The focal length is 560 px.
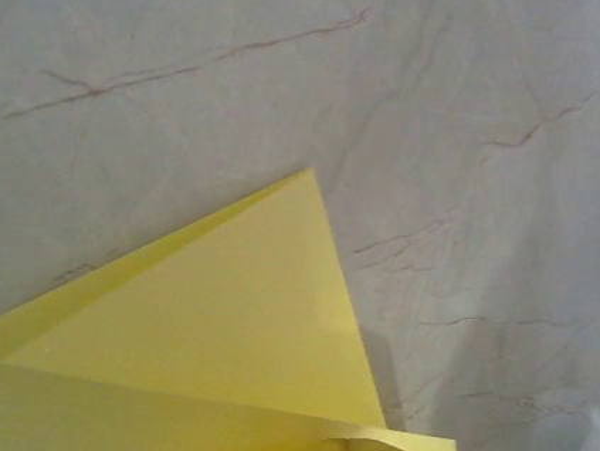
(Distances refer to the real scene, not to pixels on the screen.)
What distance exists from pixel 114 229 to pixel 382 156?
6.4 cm

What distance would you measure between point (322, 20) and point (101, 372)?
80 millimetres

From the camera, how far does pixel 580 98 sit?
18.3cm

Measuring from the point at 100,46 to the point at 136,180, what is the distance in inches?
0.85

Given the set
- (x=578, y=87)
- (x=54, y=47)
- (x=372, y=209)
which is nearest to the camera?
(x=54, y=47)

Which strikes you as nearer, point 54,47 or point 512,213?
point 54,47

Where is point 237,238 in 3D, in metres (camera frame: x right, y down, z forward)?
(-0.012, 0.003, 0.109)

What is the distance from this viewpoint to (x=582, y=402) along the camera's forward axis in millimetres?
211

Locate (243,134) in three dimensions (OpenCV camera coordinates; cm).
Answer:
(-1.1, -1.7, 10.8)

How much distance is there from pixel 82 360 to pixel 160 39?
0.055m

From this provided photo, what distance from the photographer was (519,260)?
0.171 m

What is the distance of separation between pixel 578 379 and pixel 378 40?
15.9cm

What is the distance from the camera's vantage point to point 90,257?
0.094m

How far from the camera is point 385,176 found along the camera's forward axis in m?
0.132

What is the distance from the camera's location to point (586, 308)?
20.4 centimetres

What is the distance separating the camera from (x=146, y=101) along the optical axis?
9.7 centimetres

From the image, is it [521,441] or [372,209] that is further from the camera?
[521,441]

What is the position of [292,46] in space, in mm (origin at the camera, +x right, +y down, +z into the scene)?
(-1, -35, 113)

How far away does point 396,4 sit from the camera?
128 millimetres

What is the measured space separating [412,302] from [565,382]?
0.100m

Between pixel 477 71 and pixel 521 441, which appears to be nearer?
pixel 477 71

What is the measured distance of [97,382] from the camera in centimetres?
9.4

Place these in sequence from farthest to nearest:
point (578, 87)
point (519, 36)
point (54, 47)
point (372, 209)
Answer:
point (578, 87) → point (519, 36) → point (372, 209) → point (54, 47)
